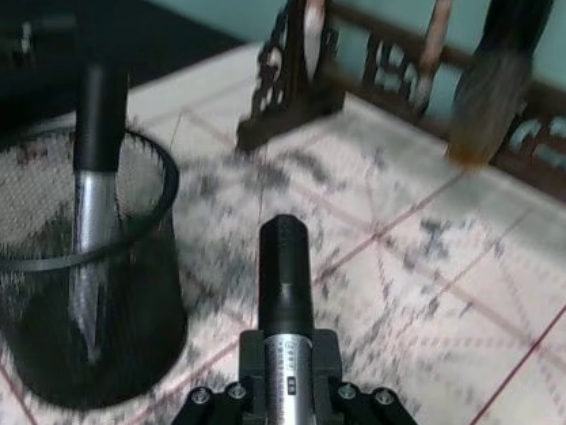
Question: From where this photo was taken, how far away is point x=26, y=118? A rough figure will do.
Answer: about 40 centimeters

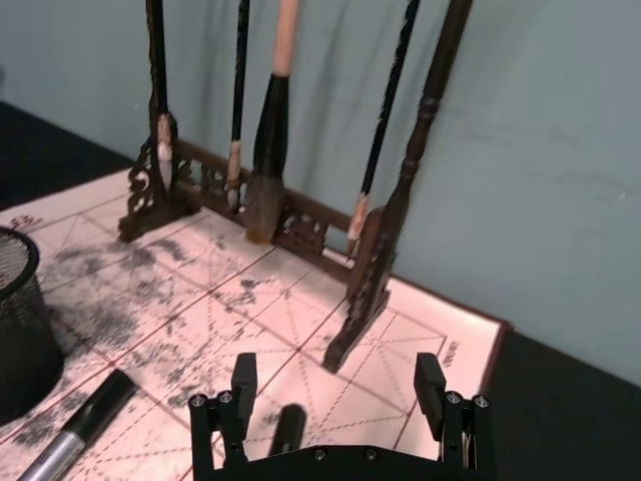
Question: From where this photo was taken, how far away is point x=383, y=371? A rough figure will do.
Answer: about 32 centimeters

